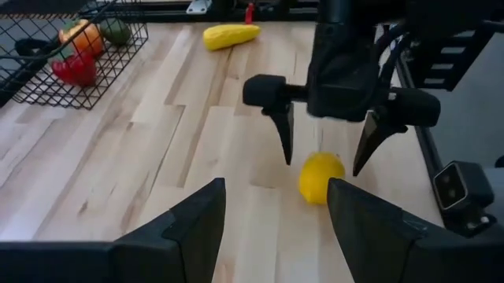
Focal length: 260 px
Q1. The yellow corn cob: how long?
A1. Approx. 11.9 cm

Q2. Could you tell me how far apart the yellow corn cob at x=223, y=35 and the red pepper at x=72, y=65 really are?
A2. Approx. 28.1 cm

Q3. Checking: how far is the red pepper at x=72, y=65 from my camera right now?
A3. Approx. 45.4 cm

